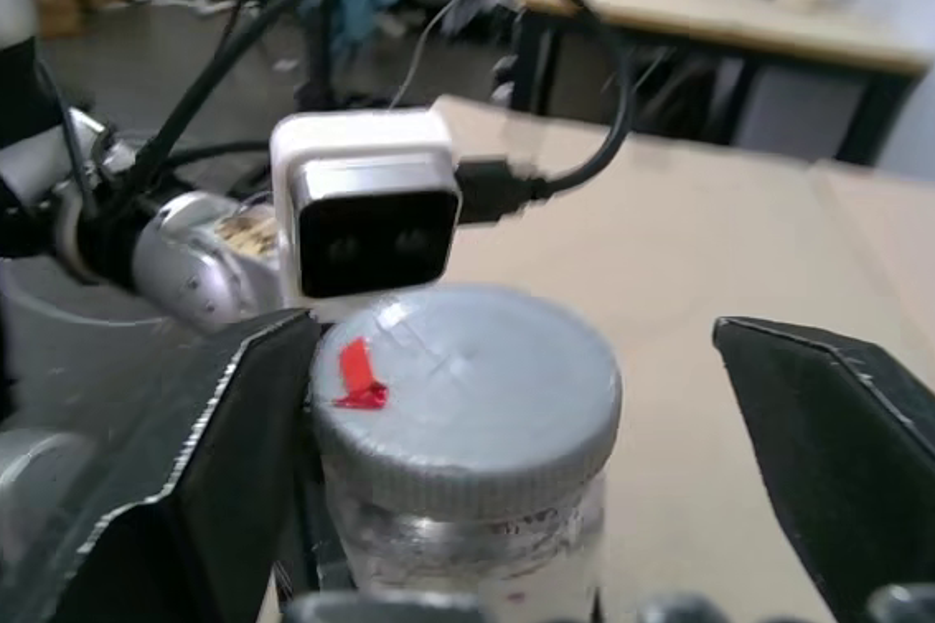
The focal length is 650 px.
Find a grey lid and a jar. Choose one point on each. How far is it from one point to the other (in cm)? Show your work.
Grey lid: at (498, 419), depth: about 8.7 cm
Jar: at (465, 485), depth: about 8.0 cm
Gap in the image plane: about 0.8 cm
Depth gap = 8.7 - 8.0 = 0.7 cm
Distance = sqrt(gap in the image plane^2 + depth gap^2) = sqrt(0.8^2 + 0.7^2) = 1.1 cm
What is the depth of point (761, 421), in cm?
8.9
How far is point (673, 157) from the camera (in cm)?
63.7
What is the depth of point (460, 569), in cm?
8.5
